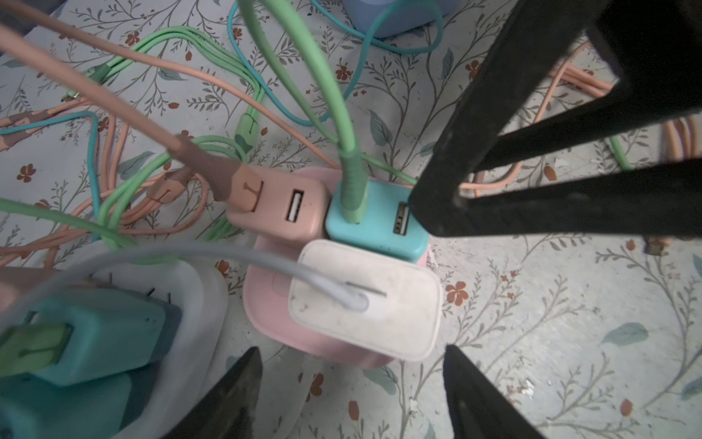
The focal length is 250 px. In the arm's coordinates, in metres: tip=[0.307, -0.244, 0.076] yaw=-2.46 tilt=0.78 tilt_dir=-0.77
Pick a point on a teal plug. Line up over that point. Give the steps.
Teal plug: pixel (388, 232)
Going straight down, the gripper lands at: (361, 338)
Offset right in the picture ≈ 0.017 m
Offset up in the picture ≈ 0.044 m
Picture right, in the arm's axes = (cos(yaw), sin(yaw)) = (cos(-2.46), sin(-2.46)) = (-0.777, -0.630)
Picture up, in the arm's axes = (-sin(yaw), cos(yaw)) = (0.630, -0.777)
Move = offset right · picture right + offset up · picture up = 0.017 · (-0.777, -0.630) + 0.044 · (0.630, -0.777) = (0.015, -0.045) m
Target = tip + move = (0.307, -0.244) + (0.015, -0.045) = (0.322, -0.289) m
Distance to move = √(0.015² + (-0.045)²) = 0.047 m
Lined up before moving (within 0.02 m)? 0.047 ≥ 0.02, so no
